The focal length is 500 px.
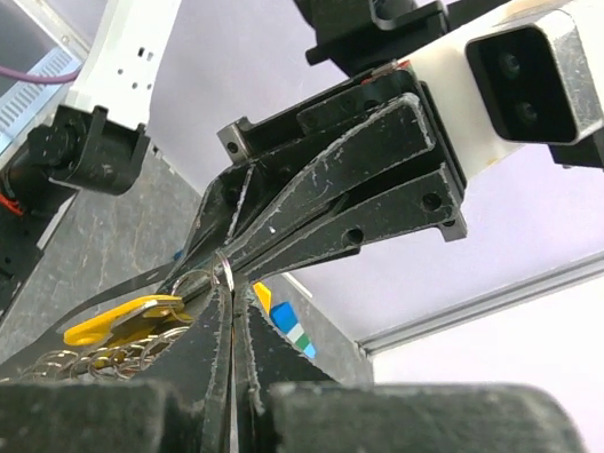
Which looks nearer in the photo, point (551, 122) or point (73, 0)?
point (551, 122)

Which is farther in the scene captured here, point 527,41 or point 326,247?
point 326,247

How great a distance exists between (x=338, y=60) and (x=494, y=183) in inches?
24.13

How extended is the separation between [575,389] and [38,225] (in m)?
0.824

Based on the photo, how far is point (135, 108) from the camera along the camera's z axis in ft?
1.429

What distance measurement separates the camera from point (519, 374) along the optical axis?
90.6 centimetres

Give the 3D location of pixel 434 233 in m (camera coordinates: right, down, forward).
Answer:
(0.230, 0.014, 0.914)

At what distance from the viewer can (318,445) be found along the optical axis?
0.031 meters

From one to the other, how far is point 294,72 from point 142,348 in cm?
62.3

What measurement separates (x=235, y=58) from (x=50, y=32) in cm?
25.5

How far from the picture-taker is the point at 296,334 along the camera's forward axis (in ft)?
2.542

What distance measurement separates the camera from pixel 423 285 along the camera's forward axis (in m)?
0.997

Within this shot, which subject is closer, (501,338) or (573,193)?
(573,193)

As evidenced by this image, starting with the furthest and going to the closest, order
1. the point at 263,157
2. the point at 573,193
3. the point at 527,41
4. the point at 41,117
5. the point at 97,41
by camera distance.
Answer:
the point at 573,193 > the point at 41,117 > the point at 97,41 > the point at 263,157 > the point at 527,41

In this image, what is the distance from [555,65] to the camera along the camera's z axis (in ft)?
0.531

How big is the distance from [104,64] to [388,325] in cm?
83.2

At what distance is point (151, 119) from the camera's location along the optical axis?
2.541ft

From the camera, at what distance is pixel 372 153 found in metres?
0.190

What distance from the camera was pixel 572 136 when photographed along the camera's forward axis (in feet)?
0.561

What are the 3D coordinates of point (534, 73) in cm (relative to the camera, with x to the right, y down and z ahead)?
(7.4, -4.9, 17.0)

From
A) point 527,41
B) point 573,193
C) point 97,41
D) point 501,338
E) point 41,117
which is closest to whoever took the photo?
point 527,41

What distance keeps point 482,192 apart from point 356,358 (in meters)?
0.395

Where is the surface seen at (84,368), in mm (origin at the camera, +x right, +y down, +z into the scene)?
(-70, 46, 151)
